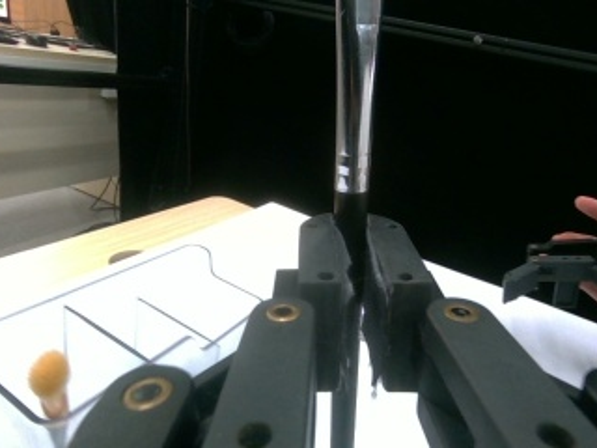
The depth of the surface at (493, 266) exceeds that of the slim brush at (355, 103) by 996 millimetres.
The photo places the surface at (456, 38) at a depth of 1008 millimetres.
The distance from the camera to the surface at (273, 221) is 571 millimetres.
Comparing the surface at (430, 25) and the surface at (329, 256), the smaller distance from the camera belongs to the surface at (329, 256).
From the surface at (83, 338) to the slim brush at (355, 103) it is 167 millimetres.
